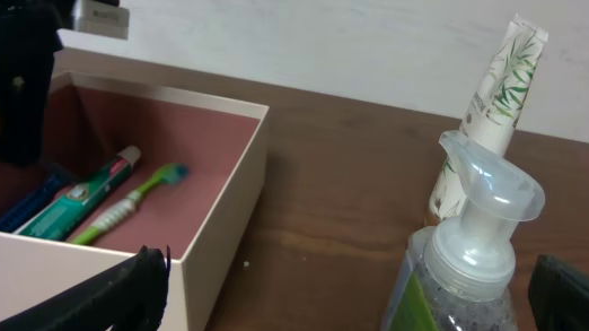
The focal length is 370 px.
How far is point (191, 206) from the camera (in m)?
0.341
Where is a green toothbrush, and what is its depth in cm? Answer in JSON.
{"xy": [168, 175], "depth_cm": 36.4}
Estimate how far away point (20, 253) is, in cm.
17.9
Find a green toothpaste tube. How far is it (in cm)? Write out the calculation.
Location: (51, 226)
Edges: (73, 186), (92, 209)
Size in pixels = √((92 - 73)² + (209 - 186)²) = 30 px
Real size ≈ 2.4 cm
Distance from the camera = focal length × real size / size in pixels = 370 × 2.4 / 30 = 29.6 cm
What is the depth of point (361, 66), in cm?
58.9
